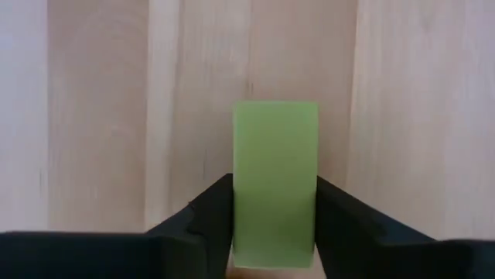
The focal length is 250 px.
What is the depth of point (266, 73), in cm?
11.1
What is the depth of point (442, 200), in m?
0.111
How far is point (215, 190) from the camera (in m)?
0.085
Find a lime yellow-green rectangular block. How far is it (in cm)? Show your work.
Pixel: (275, 125)
Opposite edges: (233, 184), (315, 184)
Span in the image = 315 - 233 = 82 px
Real span: about 2.9 cm
Depth = focal length * real span / span in the image = 250 * 2.9 / 82 = 8.8 cm
